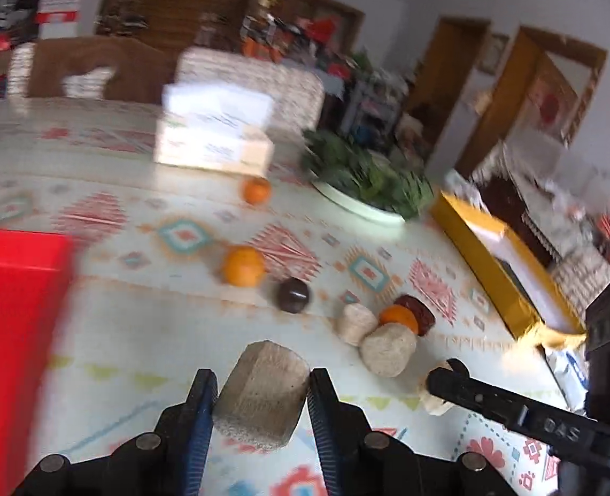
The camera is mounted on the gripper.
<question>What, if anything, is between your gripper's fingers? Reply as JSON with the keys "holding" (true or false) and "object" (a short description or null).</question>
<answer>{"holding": true, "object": "a pale beige chunky piece with flat-cut sides"}</answer>
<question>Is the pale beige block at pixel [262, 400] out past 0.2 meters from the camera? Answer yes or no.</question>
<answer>no</answer>
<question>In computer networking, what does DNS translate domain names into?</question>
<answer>IP addresses</answer>
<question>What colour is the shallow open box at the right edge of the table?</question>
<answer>The shallow open box is yellow on the outside.</answer>
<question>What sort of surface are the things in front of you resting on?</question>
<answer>They are resting on a table covered with a pale, colourfully patterned tablecloth.</answer>
